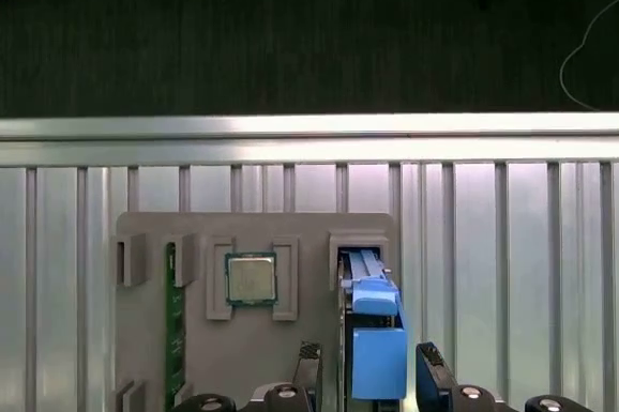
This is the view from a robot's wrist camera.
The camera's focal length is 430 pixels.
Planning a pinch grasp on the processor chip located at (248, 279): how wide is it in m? 0.035 m.
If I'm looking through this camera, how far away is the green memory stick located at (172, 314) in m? 0.290 m.
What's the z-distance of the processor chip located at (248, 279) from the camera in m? 0.297 m.
